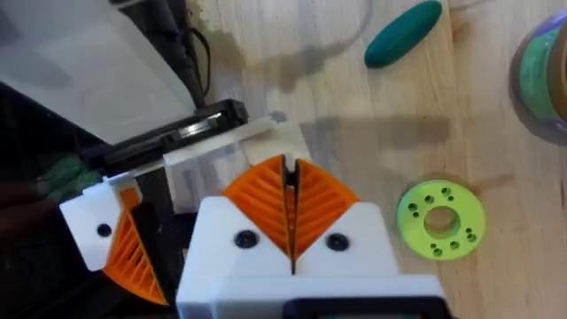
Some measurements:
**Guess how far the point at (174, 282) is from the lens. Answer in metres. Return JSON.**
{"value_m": 0.249}

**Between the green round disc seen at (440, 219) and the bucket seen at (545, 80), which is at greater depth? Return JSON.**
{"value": "green round disc"}

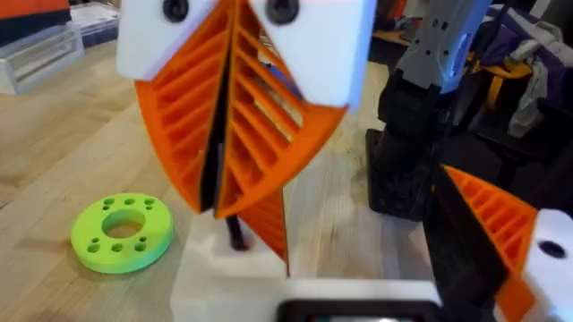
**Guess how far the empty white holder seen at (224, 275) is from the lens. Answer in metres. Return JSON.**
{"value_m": 0.116}

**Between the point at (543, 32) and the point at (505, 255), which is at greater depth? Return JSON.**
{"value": "point at (543, 32)"}

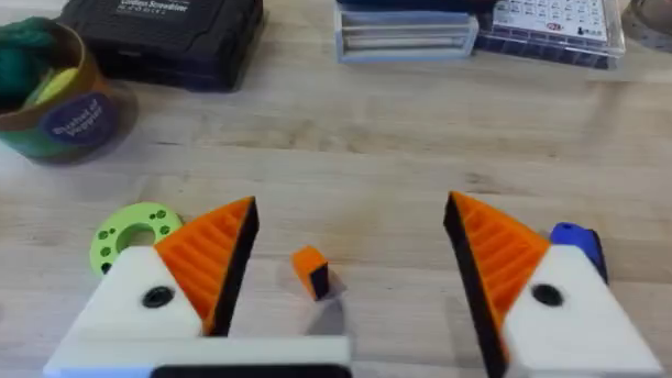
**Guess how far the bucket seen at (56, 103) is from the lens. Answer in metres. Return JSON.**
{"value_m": 0.403}

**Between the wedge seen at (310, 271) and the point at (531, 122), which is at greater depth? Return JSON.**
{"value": "point at (531, 122)"}

